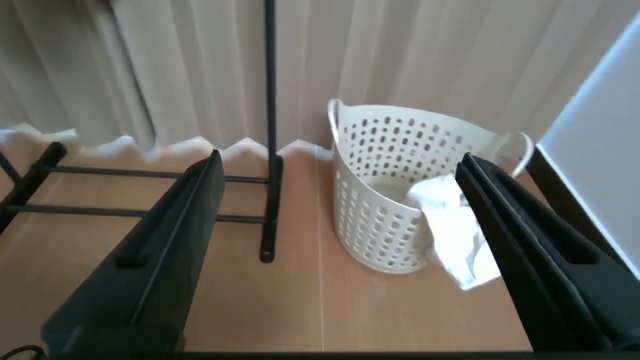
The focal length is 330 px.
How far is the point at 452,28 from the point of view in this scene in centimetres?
87.7

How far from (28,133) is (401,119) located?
4.063ft

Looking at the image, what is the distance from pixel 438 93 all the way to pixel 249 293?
32.13 inches

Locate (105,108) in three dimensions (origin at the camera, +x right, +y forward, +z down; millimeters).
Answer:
(-668, 1010, -225)

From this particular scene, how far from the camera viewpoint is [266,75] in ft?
2.254

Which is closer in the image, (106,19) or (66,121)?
(106,19)

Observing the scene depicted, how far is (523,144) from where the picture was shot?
70.1 centimetres

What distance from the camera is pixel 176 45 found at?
888mm

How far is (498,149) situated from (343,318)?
550mm

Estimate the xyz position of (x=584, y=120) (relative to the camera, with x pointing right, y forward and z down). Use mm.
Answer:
(857, 1025, -190)

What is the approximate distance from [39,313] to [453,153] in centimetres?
109.3

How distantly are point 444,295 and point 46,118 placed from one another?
1.307 meters

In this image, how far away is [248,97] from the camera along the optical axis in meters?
1.051

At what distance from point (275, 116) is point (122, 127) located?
589 millimetres

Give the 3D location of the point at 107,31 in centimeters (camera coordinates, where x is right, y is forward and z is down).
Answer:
(-52.6, 80.1, -37.1)

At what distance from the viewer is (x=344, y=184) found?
727 millimetres

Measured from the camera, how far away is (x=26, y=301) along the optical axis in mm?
744

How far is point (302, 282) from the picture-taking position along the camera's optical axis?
32.56 inches

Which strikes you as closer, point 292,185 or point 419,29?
point 419,29

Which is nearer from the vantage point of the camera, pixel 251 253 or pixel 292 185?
pixel 251 253

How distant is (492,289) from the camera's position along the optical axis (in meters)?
0.854
